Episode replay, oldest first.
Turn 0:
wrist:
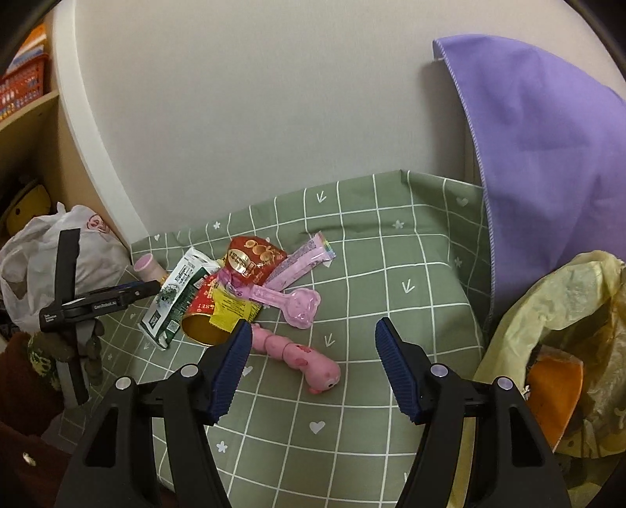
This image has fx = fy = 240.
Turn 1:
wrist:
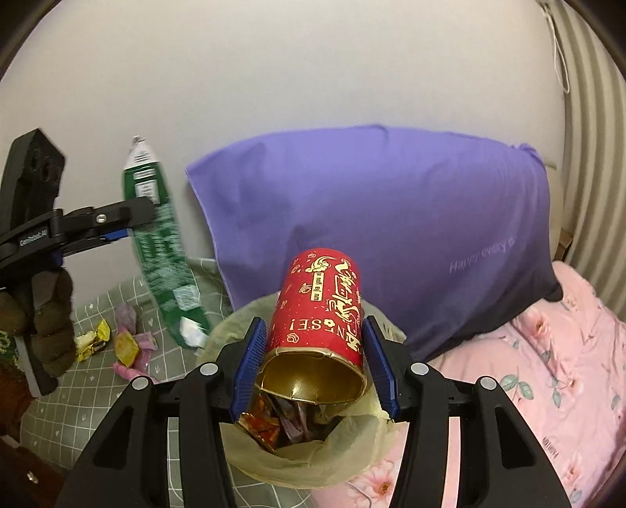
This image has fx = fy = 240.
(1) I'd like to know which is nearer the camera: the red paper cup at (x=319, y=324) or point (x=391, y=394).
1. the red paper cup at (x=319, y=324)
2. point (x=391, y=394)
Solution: 2. point (x=391, y=394)
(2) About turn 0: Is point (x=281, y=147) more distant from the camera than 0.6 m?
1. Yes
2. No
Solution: 2. No
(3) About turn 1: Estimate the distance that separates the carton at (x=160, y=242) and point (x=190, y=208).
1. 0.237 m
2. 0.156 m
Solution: 1. 0.237 m
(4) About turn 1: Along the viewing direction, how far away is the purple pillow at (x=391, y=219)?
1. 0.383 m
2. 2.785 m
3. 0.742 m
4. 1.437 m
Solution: 1. 0.383 m
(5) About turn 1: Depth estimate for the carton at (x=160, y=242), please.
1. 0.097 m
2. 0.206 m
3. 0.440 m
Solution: 2. 0.206 m
